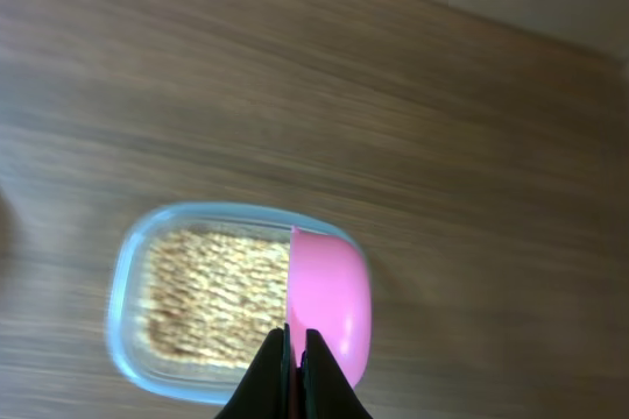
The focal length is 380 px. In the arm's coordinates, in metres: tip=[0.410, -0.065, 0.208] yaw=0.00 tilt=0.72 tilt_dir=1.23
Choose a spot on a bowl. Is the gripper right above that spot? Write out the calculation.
Bowl: at (174, 374)
Going straight down, the gripper lands at: (222, 317)
Offset right in the image ≈ -0.030 m
Offset up in the image ≈ -0.032 m
Image right, in the arm's axes = (cos(yaw), sin(yaw)) = (cos(0.00), sin(0.00)) = (1.000, 0.000)
Image up, in the arm's axes = (-sin(yaw), cos(yaw)) = (0.000, 1.000)
Move = offset right × image right + offset up × image up = -0.030 × (1.000, 0.000) + (-0.032) × (0.000, 1.000) = (-0.030, -0.032) m
Target = tip + move = (0.410, -0.065) + (-0.030, -0.032) = (0.380, -0.097) m
Distance to move = √((-0.030)² + (-0.032)²) = 0.044 m
Lined up (within 0.02 m)? 0.044 ≥ 0.02, so no
